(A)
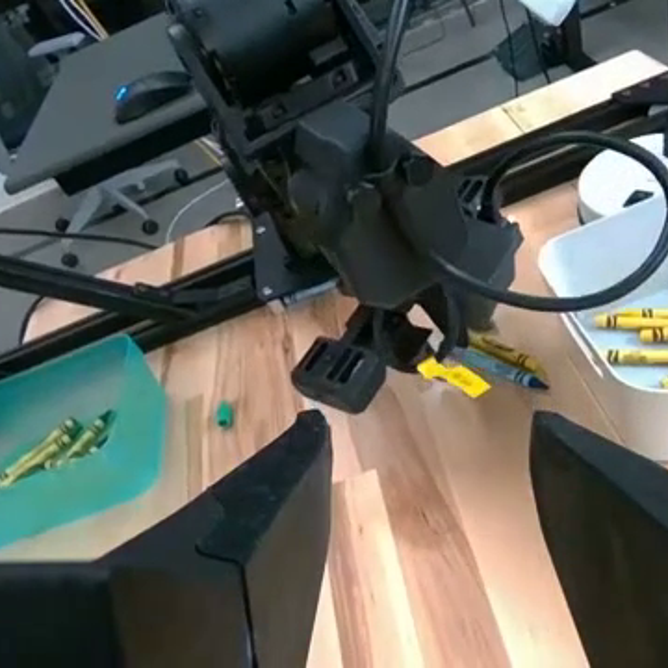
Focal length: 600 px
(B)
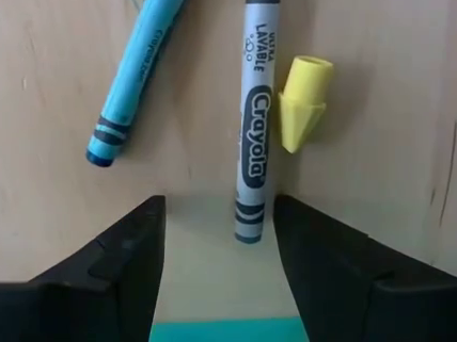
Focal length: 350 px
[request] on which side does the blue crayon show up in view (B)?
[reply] left
